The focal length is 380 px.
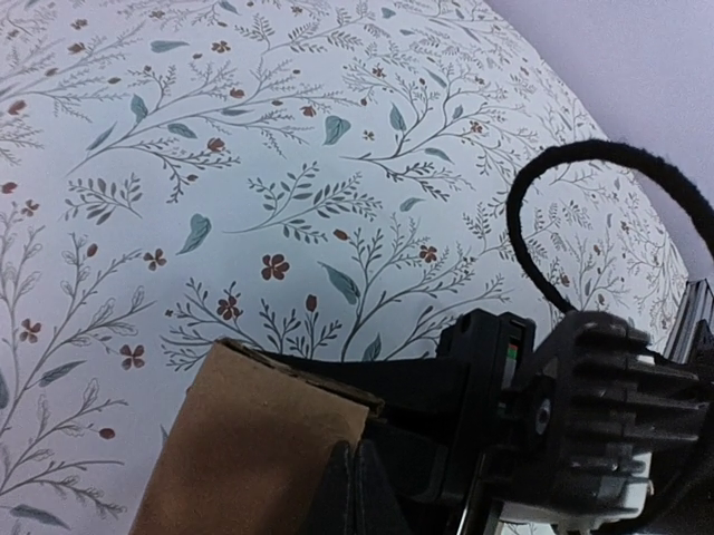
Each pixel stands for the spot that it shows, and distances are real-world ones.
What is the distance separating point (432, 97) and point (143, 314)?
30.2 cm

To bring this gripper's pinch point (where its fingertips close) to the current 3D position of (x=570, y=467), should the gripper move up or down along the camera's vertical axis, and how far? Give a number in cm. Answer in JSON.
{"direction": "up", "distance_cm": 2.3}

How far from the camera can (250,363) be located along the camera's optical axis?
10.1 centimetres

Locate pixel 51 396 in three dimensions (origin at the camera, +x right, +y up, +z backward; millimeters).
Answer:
(-152, -68, -142)

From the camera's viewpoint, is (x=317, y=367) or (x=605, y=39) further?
(x=605, y=39)

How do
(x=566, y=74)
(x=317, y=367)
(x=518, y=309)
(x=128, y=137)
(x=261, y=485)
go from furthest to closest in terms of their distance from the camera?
1. (x=566, y=74)
2. (x=518, y=309)
3. (x=128, y=137)
4. (x=317, y=367)
5. (x=261, y=485)

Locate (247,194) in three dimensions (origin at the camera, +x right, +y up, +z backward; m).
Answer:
(-0.065, 0.042, -0.226)

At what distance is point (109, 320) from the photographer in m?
0.169

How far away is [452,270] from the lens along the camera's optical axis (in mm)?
258

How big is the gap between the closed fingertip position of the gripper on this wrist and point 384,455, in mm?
17

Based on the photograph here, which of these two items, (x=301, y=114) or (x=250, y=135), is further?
(x=301, y=114)

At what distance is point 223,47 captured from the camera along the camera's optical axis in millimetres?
271

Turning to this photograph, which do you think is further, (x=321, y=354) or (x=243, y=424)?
(x=321, y=354)

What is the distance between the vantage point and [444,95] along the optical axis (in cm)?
34.2

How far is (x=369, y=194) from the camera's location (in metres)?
0.259

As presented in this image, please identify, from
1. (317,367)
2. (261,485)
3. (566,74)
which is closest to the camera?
(261,485)

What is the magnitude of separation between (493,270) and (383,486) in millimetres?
228

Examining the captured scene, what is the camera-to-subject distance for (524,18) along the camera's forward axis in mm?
536

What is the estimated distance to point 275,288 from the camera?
0.686ft

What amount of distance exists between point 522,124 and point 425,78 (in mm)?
125

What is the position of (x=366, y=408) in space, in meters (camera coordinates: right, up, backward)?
(0.004, -0.042, -0.104)

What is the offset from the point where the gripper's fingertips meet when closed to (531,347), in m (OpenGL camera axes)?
(0.068, 0.020, -0.039)

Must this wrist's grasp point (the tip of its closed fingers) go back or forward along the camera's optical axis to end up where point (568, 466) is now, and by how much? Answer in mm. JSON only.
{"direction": "back", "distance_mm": 48}

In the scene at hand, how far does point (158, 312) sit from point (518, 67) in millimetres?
511

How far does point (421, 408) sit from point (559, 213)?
29.9cm

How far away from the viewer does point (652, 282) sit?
1.202ft
